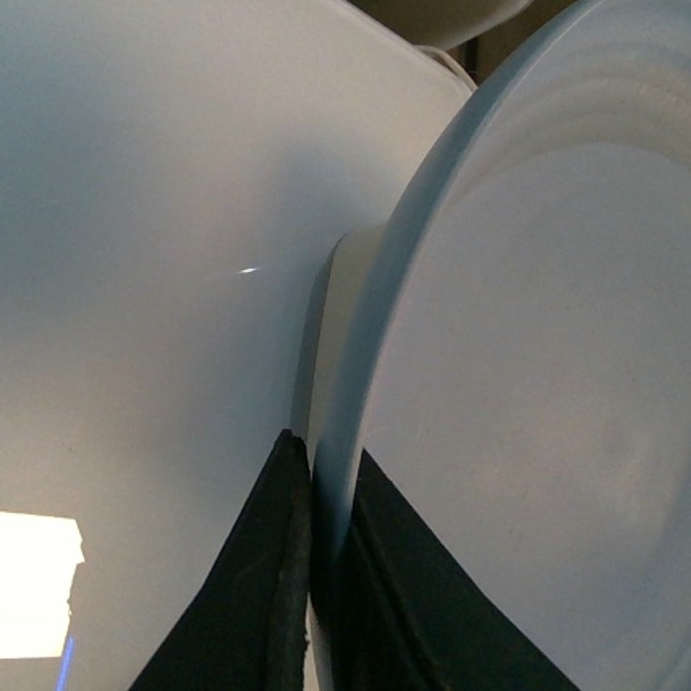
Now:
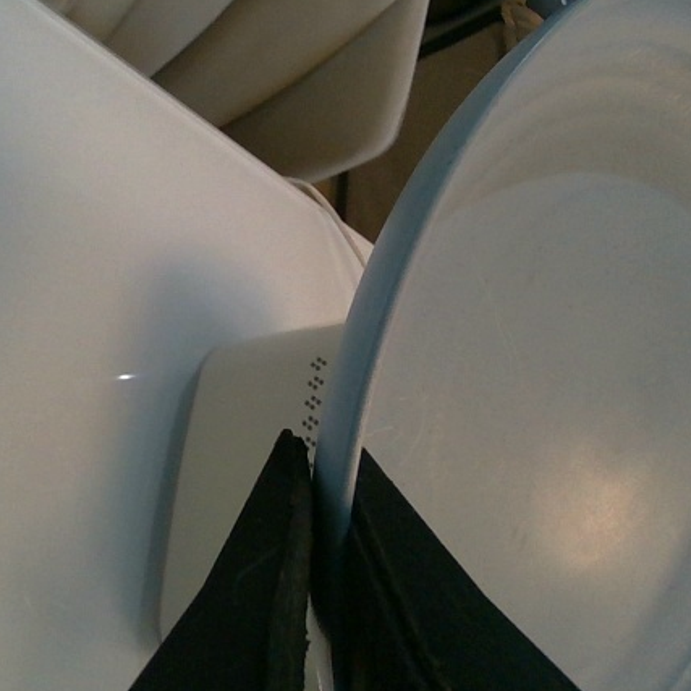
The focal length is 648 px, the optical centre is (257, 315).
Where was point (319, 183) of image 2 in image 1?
[453, 49]
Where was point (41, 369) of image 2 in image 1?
[175, 262]
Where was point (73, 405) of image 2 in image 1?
[208, 296]
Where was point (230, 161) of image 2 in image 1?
[355, 31]
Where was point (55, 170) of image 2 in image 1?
[174, 56]
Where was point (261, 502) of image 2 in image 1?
on the gripper
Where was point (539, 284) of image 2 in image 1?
moved
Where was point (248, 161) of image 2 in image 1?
[374, 29]
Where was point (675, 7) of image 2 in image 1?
moved
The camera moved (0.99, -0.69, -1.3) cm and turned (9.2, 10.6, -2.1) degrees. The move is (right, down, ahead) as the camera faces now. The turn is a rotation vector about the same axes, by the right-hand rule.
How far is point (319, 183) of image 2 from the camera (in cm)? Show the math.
In image 1: (453, 49)
Lens distortion: small
Without the rotation = (453, 49) rotated by (-9.2, -10.6, 2.1) degrees = (328, 176)
Disparity in x = 328 - 319 = 9 px, too small to triangulate
Depth by eye ≈ 79.1 cm
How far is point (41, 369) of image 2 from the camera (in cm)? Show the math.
In image 1: (175, 262)
Lens distortion: small
Without the rotation = (175, 262) rotated by (-9.2, -10.6, 2.1) degrees = (49, 361)
Disparity in x = 49 - 41 = 8 px, too small to triangulate
Depth by eye ≈ 42.9 cm
